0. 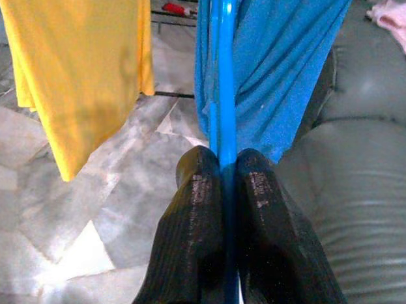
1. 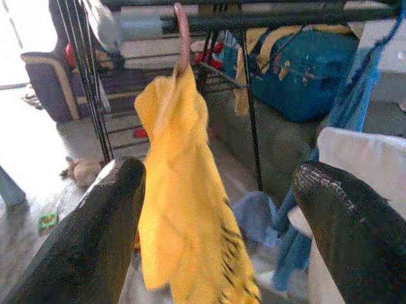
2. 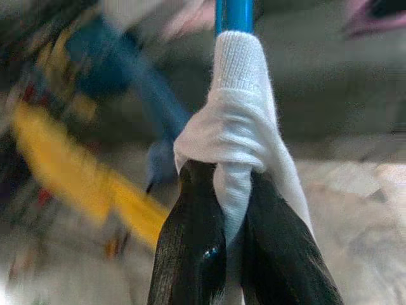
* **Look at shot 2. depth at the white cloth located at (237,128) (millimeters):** 67
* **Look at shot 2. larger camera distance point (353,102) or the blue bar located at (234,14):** point (353,102)
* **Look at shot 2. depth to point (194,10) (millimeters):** 953
